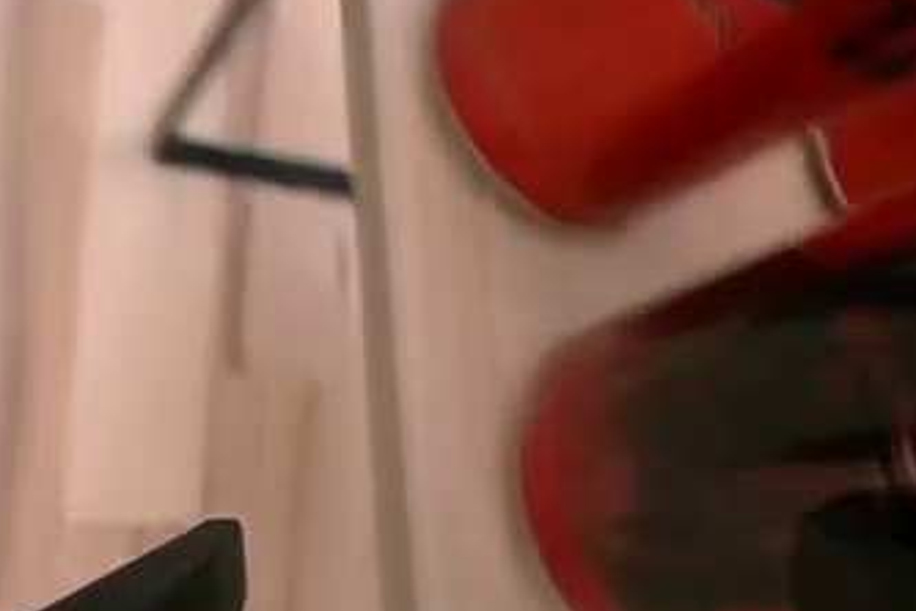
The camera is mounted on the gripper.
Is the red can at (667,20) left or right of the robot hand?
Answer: Right
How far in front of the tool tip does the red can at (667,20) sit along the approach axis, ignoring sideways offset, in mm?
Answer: 48 millimeters
